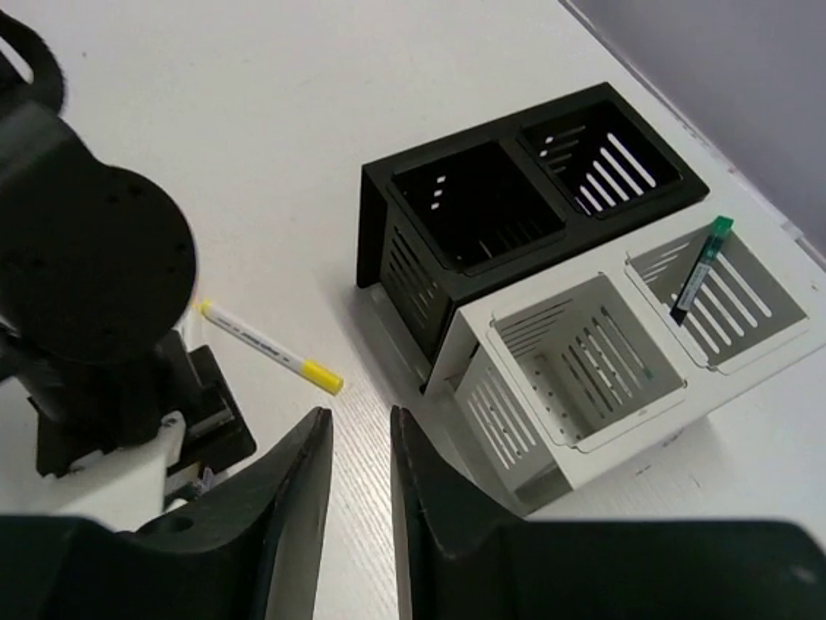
The green pen located at (696, 271) — left of the gripper or not? Answer yes or no.
Answer: no
How much further along its pointing direction must the tool tip go to reach the level of the green pen located at (696, 271)? No need to be exact.
Answer: 0.18 meters
